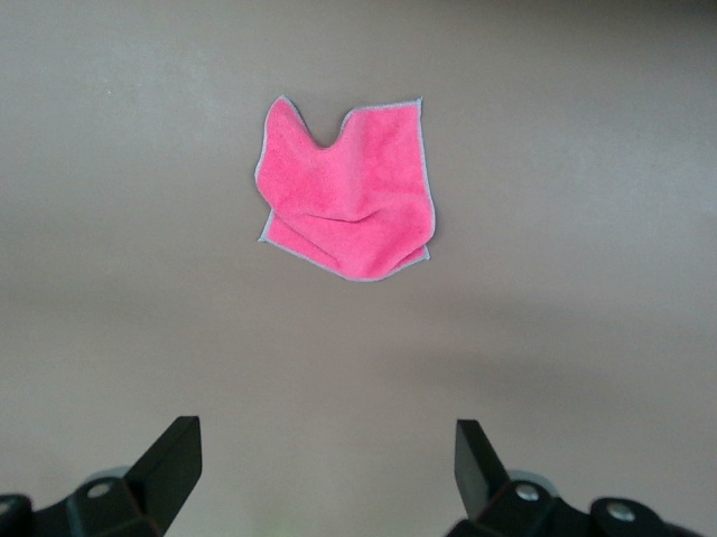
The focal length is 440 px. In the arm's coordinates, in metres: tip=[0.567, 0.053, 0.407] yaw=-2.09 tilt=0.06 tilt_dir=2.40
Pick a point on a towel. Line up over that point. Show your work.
Towel: pixel (350, 201)
Where the gripper would land: (353, 261)
Offset right in the image ≈ -0.002 m
Offset up in the image ≈ 0.077 m
Image right, in the arm's axes = (cos(yaw), sin(yaw)) = (cos(-2.09), sin(-2.09)) = (-0.496, -0.868)
Image up, in the arm's axes = (-sin(yaw), cos(yaw)) = (0.868, -0.496)
Move = offset right * image right + offset up * image up = -0.002 * (-0.496, -0.868) + 0.077 * (0.868, -0.496) = (0.068, -0.036) m
New position = tip + move = (0.567, 0.053) + (0.068, -0.036) = (0.635, 0.017) m
Length of the move = sqrt(0.068^2 + (-0.036)^2) = 0.077 m
Lined up to begin with (within 0.02 m)? 0.077 >= 0.02, so no
